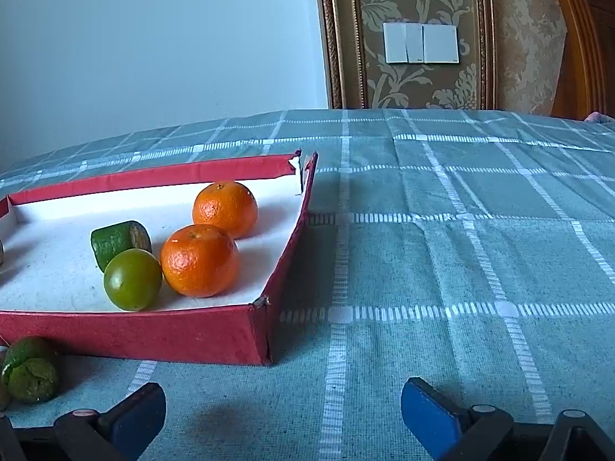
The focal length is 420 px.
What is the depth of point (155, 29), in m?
0.72
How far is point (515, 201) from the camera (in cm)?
29.6
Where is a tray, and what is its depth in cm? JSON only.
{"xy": [45, 291], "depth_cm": 25.9}
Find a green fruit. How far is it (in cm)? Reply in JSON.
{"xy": [132, 276], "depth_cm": 21.5}
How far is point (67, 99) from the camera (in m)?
0.77
